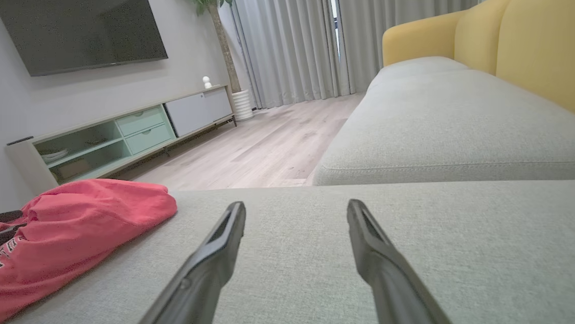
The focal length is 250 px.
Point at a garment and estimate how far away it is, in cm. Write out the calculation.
Position in the image: (93, 213)
Opposite edges: (35, 198), (83, 272)
Size in the image = sqrt((83 - 35)^2 + (272 - 198)^2) = 88 px
Real size ≈ 10.4 cm
Distance from the camera = focal length * real size / size in the image = 250 * 10.4 / 88 = 29.5 cm
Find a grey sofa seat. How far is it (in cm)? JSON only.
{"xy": [507, 243], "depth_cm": 20.1}
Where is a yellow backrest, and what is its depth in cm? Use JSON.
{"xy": [559, 33], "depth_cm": 61.9}
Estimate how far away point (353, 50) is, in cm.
315.0
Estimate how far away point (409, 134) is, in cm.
53.4
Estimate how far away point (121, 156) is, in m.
1.97
